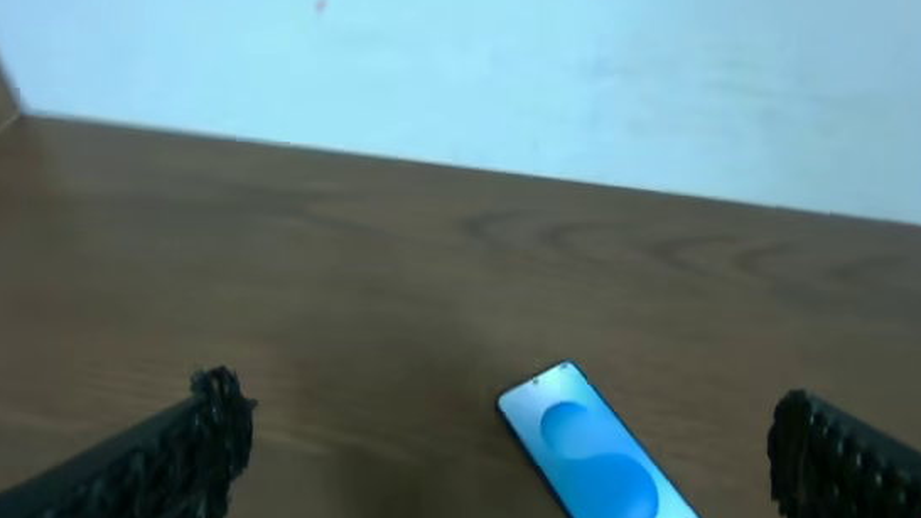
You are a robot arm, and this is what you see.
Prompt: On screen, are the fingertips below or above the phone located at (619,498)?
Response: The fingertips appear above the phone located at (619,498) in the image.

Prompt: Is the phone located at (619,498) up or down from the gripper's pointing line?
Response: Move the gripper down.

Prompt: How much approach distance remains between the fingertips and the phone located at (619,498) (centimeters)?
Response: Estimated 17.6 cm.

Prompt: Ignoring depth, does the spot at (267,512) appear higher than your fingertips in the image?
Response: No.

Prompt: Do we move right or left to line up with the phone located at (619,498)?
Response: Right, as far as I can tell.

